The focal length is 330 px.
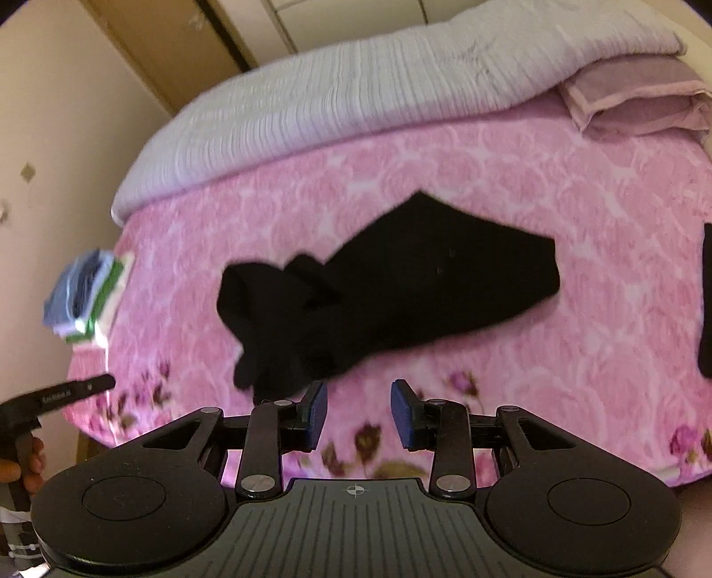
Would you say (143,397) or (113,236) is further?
(113,236)

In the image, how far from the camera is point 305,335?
56.6cm

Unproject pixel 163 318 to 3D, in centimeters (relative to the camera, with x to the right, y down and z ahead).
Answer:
(-48.9, 2.6, 74.1)

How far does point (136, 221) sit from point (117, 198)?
0.18m

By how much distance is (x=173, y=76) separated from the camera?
163.7 cm

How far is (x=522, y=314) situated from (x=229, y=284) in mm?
536

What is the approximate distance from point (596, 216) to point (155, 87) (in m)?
2.71

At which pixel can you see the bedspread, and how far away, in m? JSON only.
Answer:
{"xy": [579, 333], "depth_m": 0.427}

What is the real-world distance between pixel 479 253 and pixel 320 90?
26.34 inches

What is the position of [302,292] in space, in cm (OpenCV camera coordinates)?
(-10.1, -3.0, 60.8)

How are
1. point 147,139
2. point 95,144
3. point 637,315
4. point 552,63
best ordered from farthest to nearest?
point 147,139 → point 95,144 → point 552,63 → point 637,315

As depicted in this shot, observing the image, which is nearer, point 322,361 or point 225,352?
point 322,361

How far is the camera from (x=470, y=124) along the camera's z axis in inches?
27.41

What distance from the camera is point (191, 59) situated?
60.17 inches

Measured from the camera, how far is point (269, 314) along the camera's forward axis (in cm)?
61.6

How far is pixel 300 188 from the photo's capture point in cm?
78.2

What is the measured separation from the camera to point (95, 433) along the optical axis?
24.97 inches

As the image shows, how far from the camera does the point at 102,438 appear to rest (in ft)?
2.05
